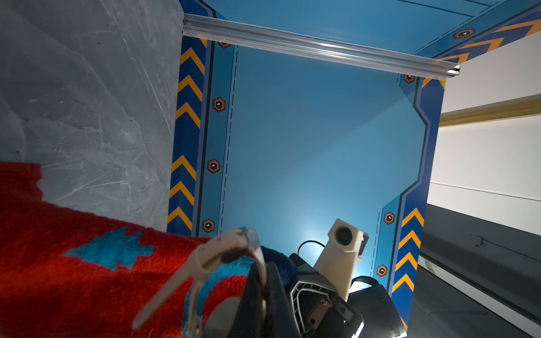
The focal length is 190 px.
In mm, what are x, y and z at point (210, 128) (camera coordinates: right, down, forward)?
(-185, -120, 644)

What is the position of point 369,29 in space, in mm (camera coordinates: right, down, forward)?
(311, -379, 559)

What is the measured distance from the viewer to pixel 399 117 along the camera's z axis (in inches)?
27.67

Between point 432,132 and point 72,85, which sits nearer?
point 72,85

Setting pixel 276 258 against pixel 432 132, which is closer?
pixel 276 258

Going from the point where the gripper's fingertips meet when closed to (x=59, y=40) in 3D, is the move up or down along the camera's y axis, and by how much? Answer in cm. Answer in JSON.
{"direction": "up", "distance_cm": 17.6}

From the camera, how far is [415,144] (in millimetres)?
716

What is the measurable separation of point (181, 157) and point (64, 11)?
0.46 meters

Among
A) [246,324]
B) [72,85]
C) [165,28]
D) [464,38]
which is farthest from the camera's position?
[464,38]

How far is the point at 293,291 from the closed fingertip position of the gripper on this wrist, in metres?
0.11

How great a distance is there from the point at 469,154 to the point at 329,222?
1684 millimetres

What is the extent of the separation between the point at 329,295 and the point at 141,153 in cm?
40.0

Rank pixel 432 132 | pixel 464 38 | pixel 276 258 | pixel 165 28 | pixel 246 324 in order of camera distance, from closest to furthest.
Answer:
pixel 246 324 → pixel 276 258 → pixel 165 28 → pixel 464 38 → pixel 432 132

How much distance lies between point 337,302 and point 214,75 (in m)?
0.65

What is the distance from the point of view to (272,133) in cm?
66.4

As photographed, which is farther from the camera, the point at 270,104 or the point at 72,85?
the point at 270,104

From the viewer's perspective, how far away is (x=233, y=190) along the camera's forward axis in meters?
0.67

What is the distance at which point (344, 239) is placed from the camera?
24.2cm

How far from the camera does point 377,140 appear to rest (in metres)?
0.70

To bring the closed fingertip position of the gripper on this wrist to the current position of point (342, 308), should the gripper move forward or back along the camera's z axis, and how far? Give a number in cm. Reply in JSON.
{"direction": "forward", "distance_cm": 11.7}

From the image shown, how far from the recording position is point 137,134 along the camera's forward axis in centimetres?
36.4

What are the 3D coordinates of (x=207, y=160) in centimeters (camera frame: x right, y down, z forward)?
(-19.6, -1.7, 65.0)

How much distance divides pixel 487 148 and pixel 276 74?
181.1 centimetres

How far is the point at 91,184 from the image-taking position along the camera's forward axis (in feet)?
0.87

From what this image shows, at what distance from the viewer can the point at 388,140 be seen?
2.312 ft

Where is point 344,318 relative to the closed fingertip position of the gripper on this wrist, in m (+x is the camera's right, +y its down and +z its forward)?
(0.087, 0.107, 0.113)

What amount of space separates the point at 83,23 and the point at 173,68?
28.1 cm
